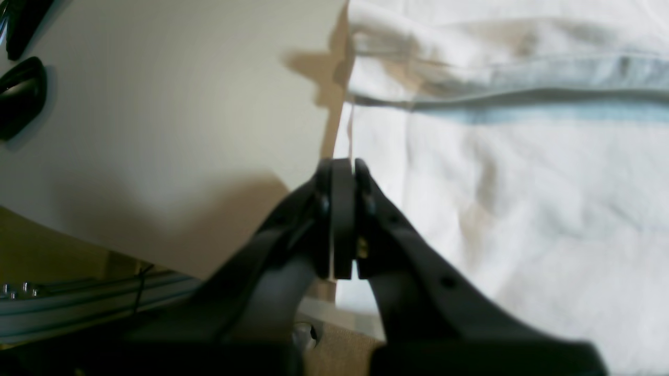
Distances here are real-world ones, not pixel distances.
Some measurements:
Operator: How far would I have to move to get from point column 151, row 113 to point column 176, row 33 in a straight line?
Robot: Roughly 7 centimeters.
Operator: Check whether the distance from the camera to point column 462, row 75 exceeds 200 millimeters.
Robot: No.
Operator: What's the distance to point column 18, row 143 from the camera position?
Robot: Roughly 28 centimeters.
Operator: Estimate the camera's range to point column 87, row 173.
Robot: Roughly 24 centimeters.
